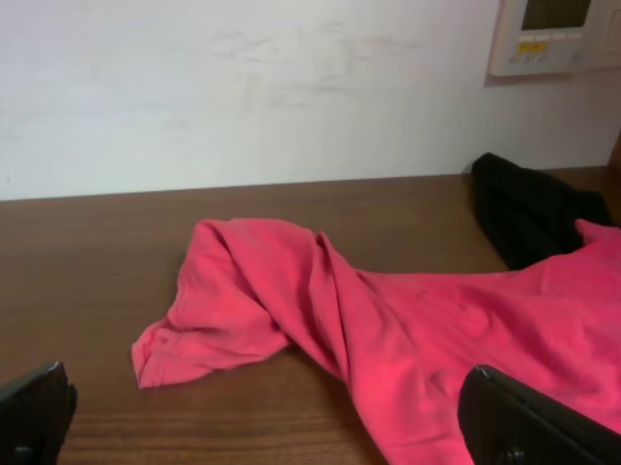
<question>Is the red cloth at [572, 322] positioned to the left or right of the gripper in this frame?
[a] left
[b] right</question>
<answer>b</answer>
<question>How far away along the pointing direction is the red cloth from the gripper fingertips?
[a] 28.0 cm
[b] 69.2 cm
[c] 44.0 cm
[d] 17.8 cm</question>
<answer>d</answer>
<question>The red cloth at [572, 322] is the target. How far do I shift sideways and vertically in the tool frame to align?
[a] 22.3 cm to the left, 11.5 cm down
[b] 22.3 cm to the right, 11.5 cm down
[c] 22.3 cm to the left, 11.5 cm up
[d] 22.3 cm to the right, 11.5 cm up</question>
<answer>b</answer>
